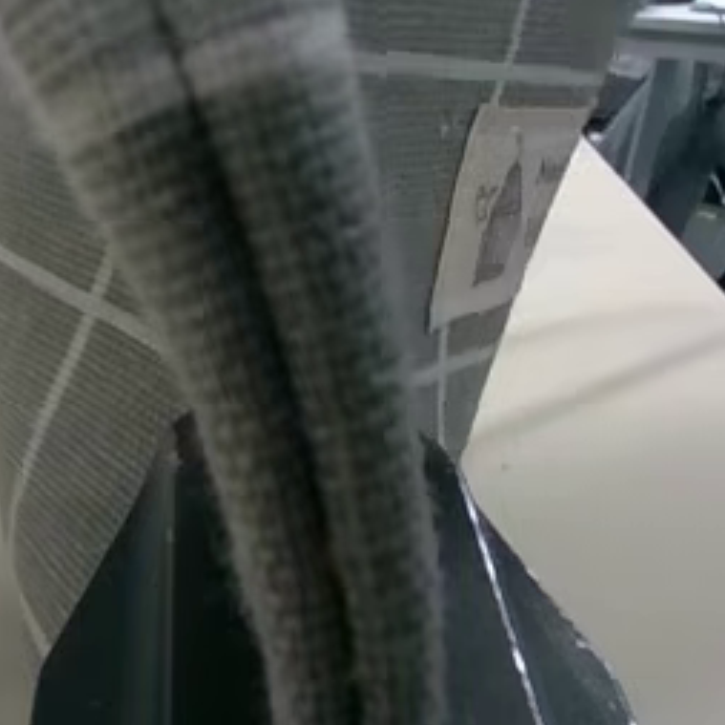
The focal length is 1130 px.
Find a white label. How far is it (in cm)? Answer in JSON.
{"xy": [520, 150], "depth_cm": 13.7}
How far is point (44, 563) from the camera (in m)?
0.12
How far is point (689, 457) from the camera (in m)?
0.26
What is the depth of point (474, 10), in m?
0.12
